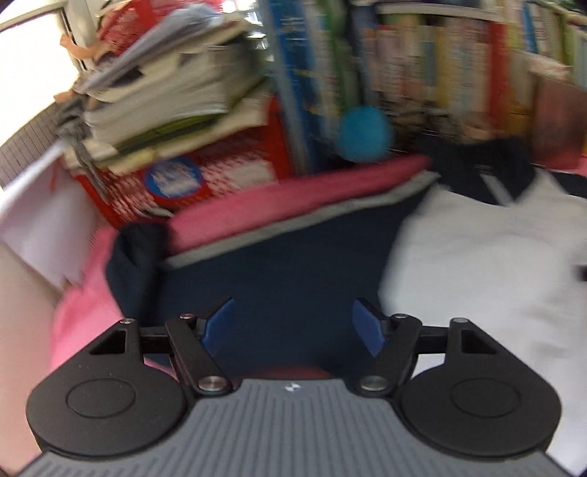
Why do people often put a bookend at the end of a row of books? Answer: A bookend keeps the books upright so they don't tip over or slide along the shelf.
Which lies at a shorter distance from the camera: the spot at x=466, y=297 or the point at x=206, y=176? Answer: spot at x=466, y=297
Depth comparison between the point at x=84, y=305 and the spot at x=216, y=41: which is farther? Answer: point at x=84, y=305
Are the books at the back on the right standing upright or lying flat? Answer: They are standing upright in a row.
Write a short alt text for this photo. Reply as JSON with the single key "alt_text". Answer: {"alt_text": "A blurry view past a dark gripper of black, white and pink fabric, with a row of books and a red container of stacked items behind it."}
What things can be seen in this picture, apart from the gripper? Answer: There is black, white and pink fabric, a row of books, a red container with a stack of papers or books on it, and a round blue object.
